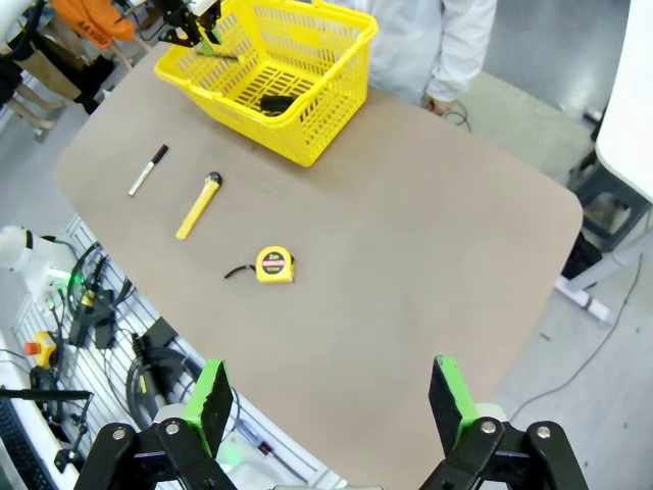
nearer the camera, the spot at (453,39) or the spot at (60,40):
the spot at (453,39)
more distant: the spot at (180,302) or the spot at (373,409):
the spot at (180,302)
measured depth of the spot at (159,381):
729 mm
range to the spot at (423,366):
514 mm
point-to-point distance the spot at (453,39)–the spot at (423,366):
633 mm
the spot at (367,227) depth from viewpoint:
599 mm
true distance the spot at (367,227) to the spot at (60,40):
2812 mm
